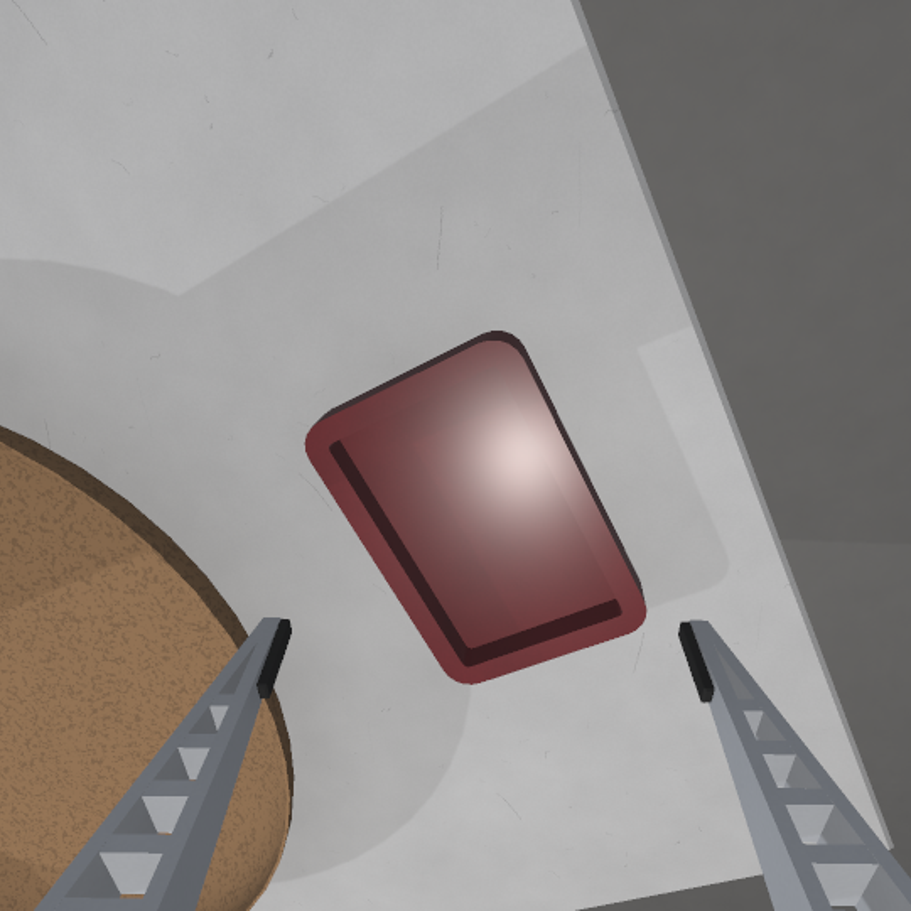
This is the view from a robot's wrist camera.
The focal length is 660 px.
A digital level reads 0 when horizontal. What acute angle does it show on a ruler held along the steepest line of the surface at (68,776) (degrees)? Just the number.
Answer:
0
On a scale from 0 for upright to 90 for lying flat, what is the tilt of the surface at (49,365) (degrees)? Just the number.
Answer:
90
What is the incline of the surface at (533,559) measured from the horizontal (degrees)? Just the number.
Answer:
0
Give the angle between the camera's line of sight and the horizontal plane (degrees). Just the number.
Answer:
66
